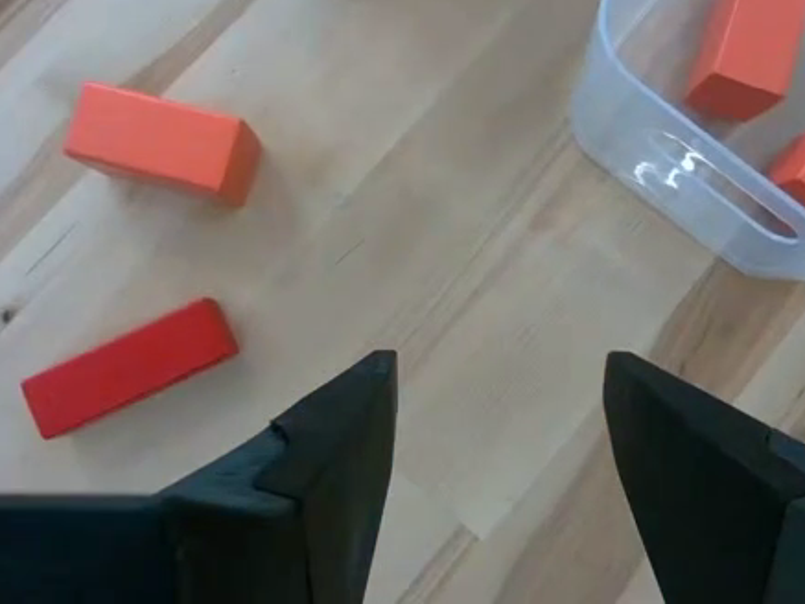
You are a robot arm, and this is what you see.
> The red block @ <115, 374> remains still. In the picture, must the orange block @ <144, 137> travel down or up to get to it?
Down
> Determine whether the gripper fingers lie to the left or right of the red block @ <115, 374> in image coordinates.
Right
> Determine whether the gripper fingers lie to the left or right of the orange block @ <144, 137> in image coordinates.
Right
